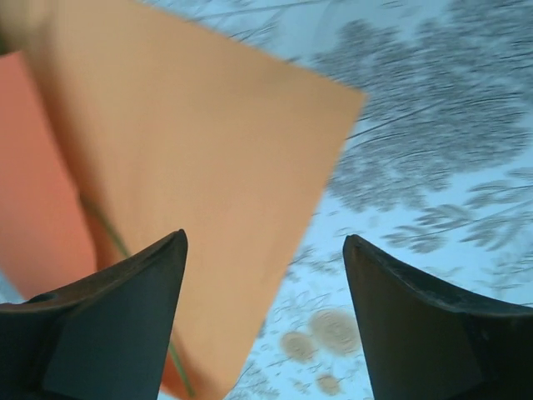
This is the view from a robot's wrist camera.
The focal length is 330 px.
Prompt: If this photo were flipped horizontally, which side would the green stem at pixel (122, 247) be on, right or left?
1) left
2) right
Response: 2

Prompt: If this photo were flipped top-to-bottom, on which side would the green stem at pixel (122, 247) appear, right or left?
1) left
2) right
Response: 1

